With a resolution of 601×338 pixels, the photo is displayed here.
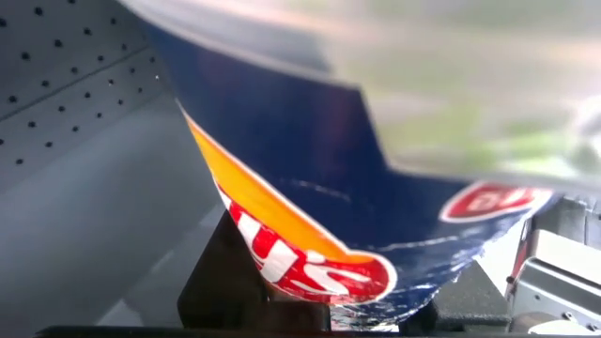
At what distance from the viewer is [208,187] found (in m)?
0.279

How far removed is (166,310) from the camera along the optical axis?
209mm

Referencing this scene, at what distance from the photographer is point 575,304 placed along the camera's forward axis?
0.380 metres

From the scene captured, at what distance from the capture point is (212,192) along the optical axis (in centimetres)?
27.7

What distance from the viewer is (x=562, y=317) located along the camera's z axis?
0.381 metres

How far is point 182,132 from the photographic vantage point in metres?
0.313

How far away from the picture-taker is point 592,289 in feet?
1.226

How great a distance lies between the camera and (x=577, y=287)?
38.0 cm
